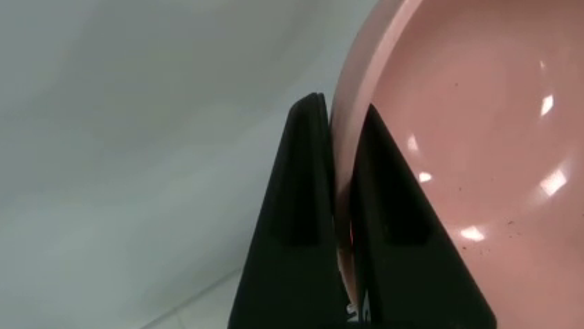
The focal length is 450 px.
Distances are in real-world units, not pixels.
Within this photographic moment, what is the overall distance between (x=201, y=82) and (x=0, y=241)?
0.395 ft

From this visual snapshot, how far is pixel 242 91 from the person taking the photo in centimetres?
23.8

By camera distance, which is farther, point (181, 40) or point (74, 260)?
point (74, 260)

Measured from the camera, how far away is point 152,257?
13.62 inches

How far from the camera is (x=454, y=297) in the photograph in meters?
0.073

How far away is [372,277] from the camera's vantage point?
0.079m

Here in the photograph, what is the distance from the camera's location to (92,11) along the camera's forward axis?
0.145m

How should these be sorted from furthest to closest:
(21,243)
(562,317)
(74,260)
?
(74,260) → (21,243) → (562,317)

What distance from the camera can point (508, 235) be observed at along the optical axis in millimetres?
177

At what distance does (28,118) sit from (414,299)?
0.503 ft

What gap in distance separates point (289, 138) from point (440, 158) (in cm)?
8.8

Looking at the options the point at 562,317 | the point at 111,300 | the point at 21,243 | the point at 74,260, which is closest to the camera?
the point at 562,317

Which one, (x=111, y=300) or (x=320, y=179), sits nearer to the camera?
(x=320, y=179)

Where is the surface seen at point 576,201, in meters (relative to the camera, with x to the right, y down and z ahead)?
(0.110, 0.014, 0.172)

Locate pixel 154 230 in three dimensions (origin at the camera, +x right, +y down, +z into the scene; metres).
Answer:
(-0.093, 0.044, 0.308)

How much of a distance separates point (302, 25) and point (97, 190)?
0.132m

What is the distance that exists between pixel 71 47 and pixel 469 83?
0.466 ft

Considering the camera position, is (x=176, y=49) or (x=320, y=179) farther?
(x=176, y=49)

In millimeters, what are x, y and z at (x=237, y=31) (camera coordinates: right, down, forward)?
(-24, -59, 196)

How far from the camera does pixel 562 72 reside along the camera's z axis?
6.41 inches

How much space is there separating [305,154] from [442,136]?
86 millimetres

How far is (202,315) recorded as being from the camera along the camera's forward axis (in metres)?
0.635

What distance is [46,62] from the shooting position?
0.494ft
